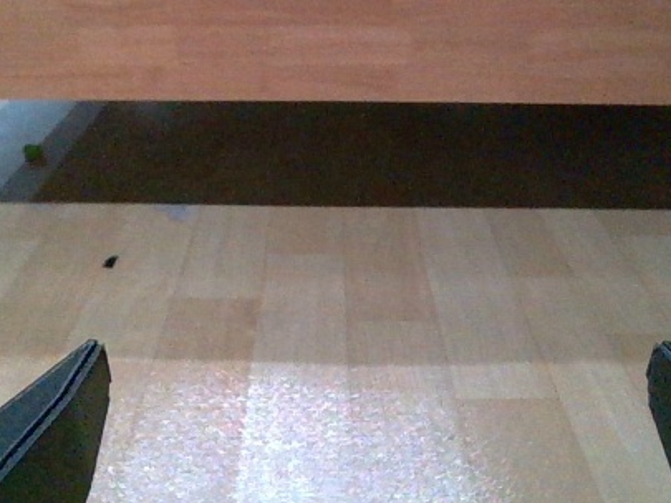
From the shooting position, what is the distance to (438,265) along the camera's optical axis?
1073mm

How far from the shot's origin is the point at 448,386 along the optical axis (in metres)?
0.87

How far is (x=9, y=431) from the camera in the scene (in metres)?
0.08

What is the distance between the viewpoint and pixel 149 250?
109.5 centimetres

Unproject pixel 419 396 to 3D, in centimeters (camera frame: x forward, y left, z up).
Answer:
(85.2, -10.7, -18.4)

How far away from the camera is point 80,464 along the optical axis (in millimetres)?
92

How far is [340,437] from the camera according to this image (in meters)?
0.79

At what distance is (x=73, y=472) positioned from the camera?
0.296 ft

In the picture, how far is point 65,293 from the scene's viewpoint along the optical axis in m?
1.01

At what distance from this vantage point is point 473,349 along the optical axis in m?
0.92
